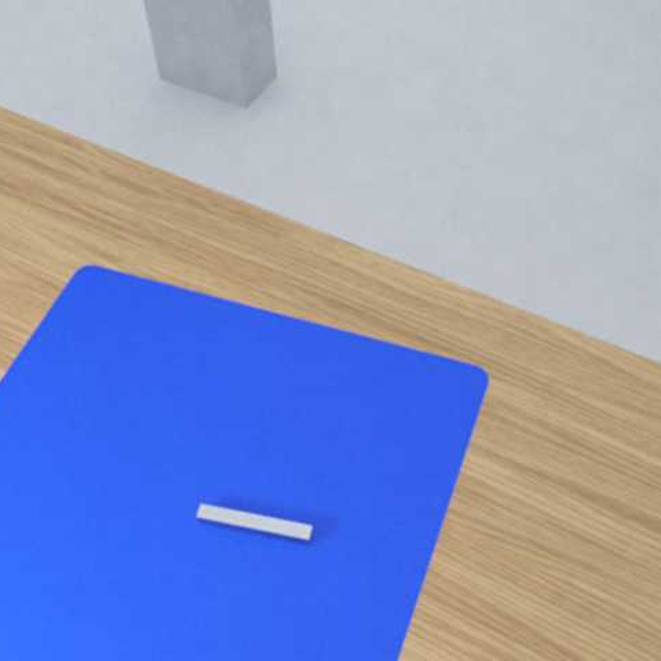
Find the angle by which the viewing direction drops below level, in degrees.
52 deg.
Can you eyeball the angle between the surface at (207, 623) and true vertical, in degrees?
90 deg.
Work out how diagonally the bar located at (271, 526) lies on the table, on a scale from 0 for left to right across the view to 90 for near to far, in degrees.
13 deg.
